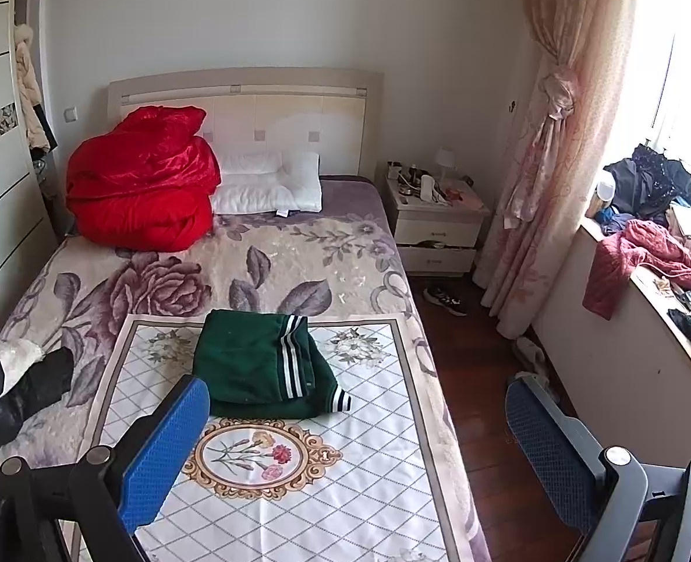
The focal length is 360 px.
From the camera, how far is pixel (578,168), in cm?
136.7 cm.
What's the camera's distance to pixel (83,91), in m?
1.450 m.
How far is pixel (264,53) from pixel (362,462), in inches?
72.6 in.
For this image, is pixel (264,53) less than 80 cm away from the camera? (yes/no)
No.
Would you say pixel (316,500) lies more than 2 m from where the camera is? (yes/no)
No.
